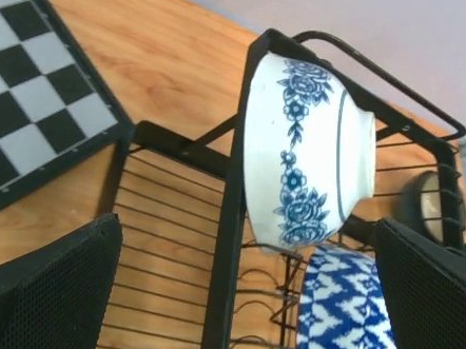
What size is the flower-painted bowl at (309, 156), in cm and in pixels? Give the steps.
Real size ≈ 9.6 cm
Edge pixels: (309, 63), (309, 244)
Size in the image = 244 − 63 = 181 px
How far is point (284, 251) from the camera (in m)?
0.248
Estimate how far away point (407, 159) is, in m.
0.796
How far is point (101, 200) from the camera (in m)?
0.442
